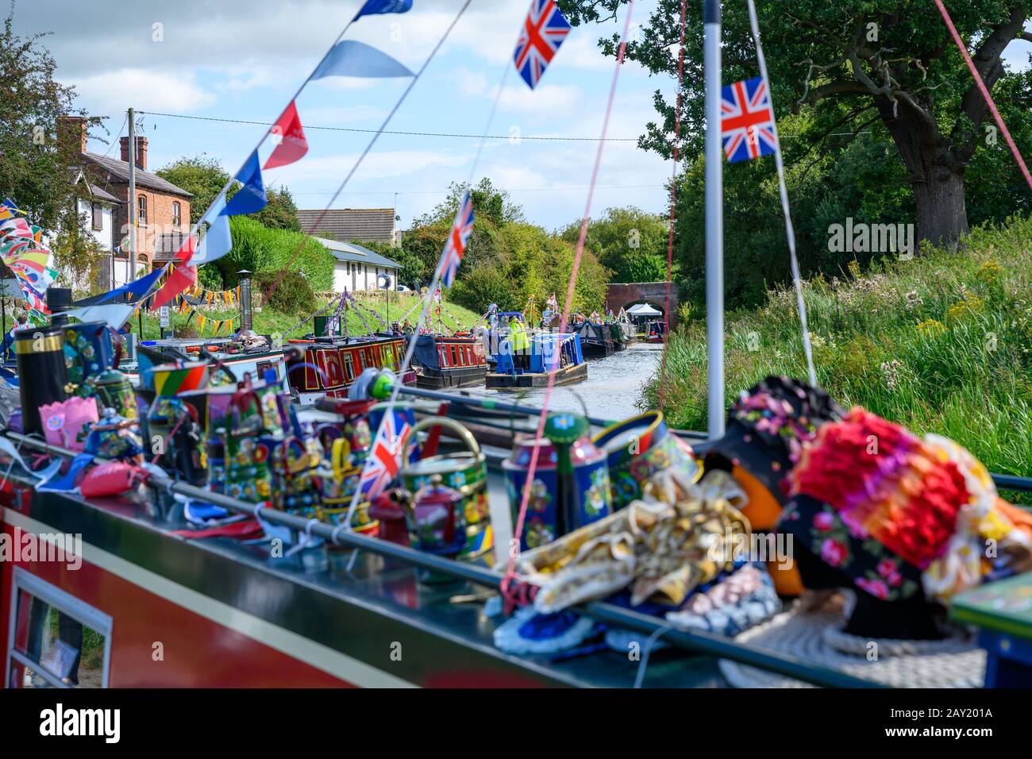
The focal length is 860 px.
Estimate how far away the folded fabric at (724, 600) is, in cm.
209.2
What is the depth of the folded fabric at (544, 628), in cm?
212.9
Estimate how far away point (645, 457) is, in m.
2.535
